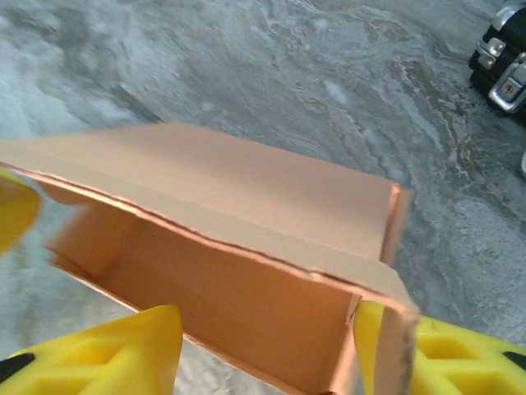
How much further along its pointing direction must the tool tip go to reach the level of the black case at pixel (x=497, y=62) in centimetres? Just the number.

20.5

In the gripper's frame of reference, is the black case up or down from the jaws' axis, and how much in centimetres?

6.2 up

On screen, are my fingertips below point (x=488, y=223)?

yes

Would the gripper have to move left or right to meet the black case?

right

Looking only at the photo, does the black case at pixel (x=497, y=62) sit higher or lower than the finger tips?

higher

